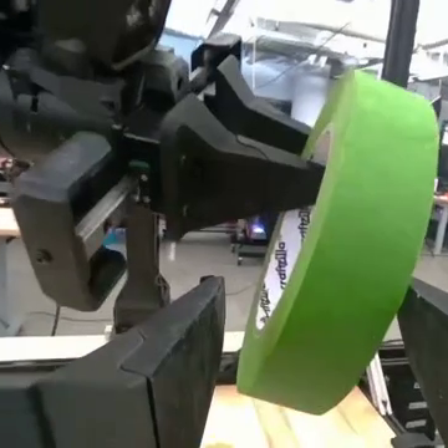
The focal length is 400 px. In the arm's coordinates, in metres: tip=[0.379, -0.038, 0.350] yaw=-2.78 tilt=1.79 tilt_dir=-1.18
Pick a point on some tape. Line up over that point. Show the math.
Tape: pixel (356, 237)
Where the gripper would land: (315, 298)
Error right in the image: about 0.006 m
Error up in the image: about -0.015 m, ignoring height (the point only appears above the landing spot because of the viewpoint)
Image right, in the arm's axes = (cos(yaw), sin(yaw)) = (cos(-2.78), sin(-2.78)) = (-0.935, -0.354)
Image up, in the arm's axes = (-sin(yaw), cos(yaw)) = (0.354, -0.935)
Move = error right * image right + error up * image up = 0.006 * (-0.935, -0.354) + (-0.015) * (0.354, -0.935) = (-0.011, 0.012) m
New position = tip + move = (0.379, -0.038) + (-0.011, 0.012) = (0.368, -0.026) m
Length of the move = sqrt((-0.011)^2 + 0.012^2) = 0.016 m
Lined up before moving (within 0.02 m)? 0.016 < 0.02, so yes
